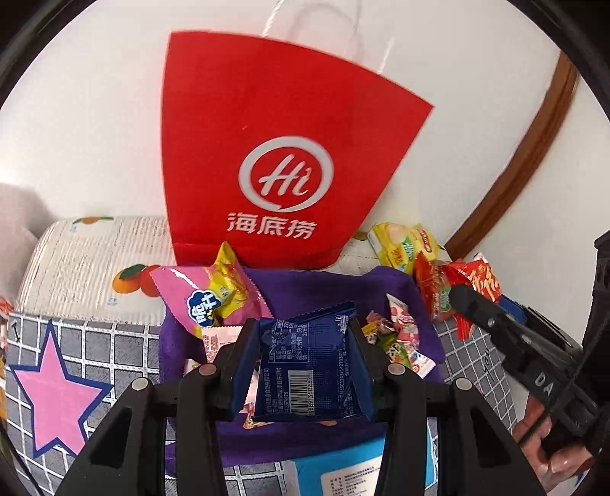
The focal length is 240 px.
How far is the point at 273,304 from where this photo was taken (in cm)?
28.2

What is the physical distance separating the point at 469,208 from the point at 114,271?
77.5cm

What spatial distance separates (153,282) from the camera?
0.838 feet

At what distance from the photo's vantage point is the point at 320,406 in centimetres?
9.6

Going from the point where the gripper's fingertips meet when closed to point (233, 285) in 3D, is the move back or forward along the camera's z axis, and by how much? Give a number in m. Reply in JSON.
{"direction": "forward", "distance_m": 0.082}

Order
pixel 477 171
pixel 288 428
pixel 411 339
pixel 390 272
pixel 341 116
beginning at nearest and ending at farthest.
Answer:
pixel 341 116 < pixel 288 428 < pixel 411 339 < pixel 390 272 < pixel 477 171

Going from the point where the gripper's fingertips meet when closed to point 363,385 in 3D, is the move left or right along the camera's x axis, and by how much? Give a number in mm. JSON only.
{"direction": "right", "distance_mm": 23}

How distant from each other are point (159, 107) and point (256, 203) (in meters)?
0.185

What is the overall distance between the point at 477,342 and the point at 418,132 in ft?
1.419

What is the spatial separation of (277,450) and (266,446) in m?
0.014

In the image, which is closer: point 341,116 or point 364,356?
point 364,356

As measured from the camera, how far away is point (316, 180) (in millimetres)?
208

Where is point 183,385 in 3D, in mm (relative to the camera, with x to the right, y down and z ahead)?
(-39, 40, 64)

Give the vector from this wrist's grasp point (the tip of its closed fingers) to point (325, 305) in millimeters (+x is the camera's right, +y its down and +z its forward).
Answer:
(32, 19, 180)

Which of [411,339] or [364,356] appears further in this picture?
[411,339]

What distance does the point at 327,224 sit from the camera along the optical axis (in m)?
0.263

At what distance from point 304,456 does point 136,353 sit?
0.654ft

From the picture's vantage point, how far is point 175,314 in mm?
202

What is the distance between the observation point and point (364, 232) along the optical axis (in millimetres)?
455

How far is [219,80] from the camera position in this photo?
0.384 ft

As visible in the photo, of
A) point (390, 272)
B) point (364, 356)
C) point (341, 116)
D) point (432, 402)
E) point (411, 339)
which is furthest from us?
point (390, 272)

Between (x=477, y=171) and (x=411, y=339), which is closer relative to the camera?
(x=411, y=339)

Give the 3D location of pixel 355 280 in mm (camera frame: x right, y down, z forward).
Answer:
(76, 21, 320)

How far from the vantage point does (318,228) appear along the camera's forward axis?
0.265 m

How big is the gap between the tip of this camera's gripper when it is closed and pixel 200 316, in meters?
0.119

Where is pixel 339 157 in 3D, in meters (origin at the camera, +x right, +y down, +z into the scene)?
(0.035, -0.096, 0.191)

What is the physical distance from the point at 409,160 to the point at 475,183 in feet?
0.814
